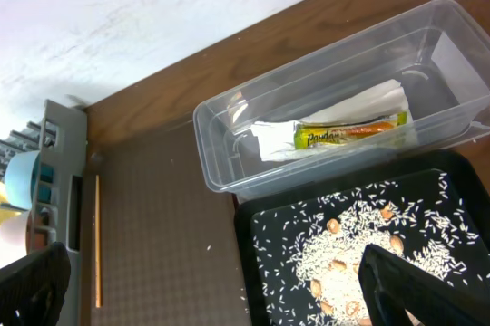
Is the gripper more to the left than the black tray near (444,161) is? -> yes
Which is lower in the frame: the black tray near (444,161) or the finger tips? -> the finger tips
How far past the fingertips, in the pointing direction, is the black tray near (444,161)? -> 9.3 inches
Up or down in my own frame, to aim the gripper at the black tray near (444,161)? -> down
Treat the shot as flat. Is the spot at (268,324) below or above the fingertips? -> below
